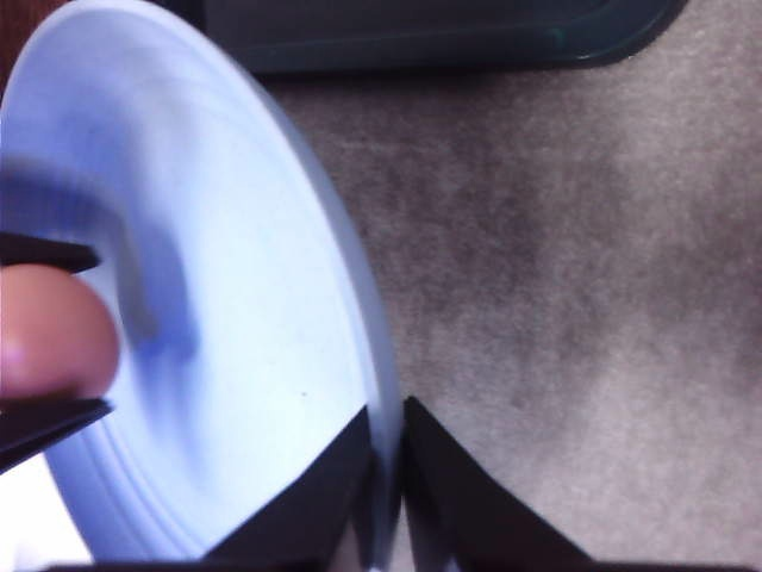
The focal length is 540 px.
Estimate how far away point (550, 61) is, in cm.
15.2
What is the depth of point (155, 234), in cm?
17.8
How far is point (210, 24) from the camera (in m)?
0.231
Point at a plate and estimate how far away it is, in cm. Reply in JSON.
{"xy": [147, 151], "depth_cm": 16.5}
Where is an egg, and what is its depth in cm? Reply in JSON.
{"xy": [60, 342], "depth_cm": 16.2}
